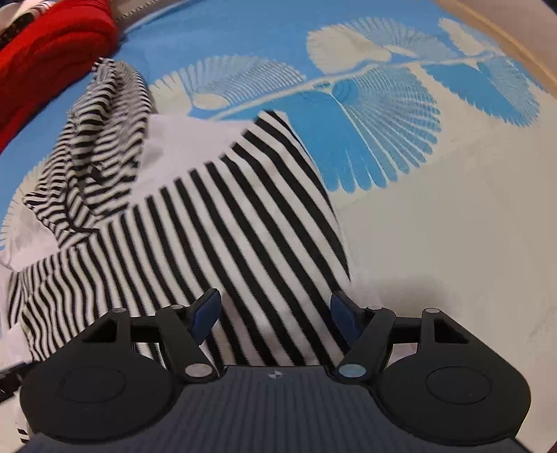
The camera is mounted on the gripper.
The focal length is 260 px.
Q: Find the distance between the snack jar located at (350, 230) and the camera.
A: no snack jar in view
Q: Calculate the distance from point (228, 197) to point (314, 221).
A: 6.9 cm
Q: Please estimate how far point (218, 153) lies from the bedspread located at (452, 244).
A: 22.2 cm
